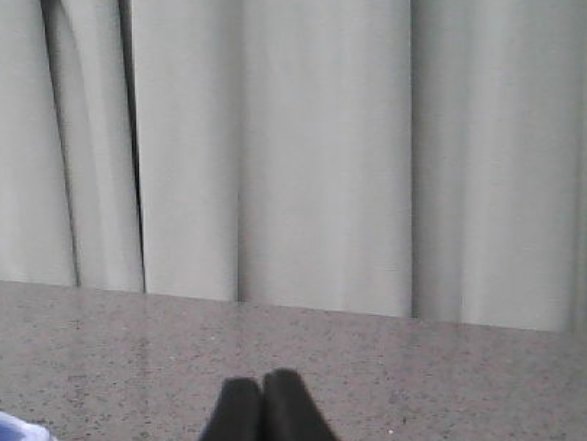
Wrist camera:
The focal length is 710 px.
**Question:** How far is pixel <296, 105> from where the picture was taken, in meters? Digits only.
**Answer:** 0.660

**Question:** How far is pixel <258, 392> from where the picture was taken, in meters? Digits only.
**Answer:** 0.105

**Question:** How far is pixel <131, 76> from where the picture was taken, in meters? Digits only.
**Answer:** 0.677

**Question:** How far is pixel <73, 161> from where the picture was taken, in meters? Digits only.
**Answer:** 0.705

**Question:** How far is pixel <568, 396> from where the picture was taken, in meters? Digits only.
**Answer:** 0.517

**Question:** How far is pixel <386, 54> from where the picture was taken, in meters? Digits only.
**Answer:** 0.608

